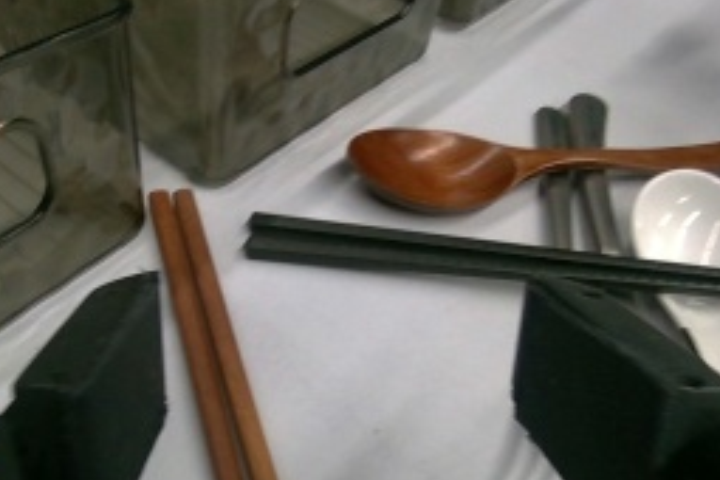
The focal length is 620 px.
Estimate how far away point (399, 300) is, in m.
0.198
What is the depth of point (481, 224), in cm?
22.4
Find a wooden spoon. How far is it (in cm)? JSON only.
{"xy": [444, 170], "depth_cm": 22.0}
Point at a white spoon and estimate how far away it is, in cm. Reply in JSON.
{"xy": [698, 227], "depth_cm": 21.5}
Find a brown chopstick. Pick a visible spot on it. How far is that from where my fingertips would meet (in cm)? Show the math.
Where the fingertips would meet: at (340, 317), depth ≈ 11.4 cm
Brown chopstick: at (199, 297), depth ≈ 18.9 cm
Ahead = object depth - fingertip depth = 18.9 - 11.4 = 7.5 cm
Right of the fingertips ≈ -3.7 cm
Down from the fingertips ≈ -0.1 cm
Total distance = sqrt(ahead^2 + right^2 + down^2) = sqrt(7.5^2 + (-3.7)^2 + (-0.1)^2) = 8.4 cm
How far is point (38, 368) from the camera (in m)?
0.072
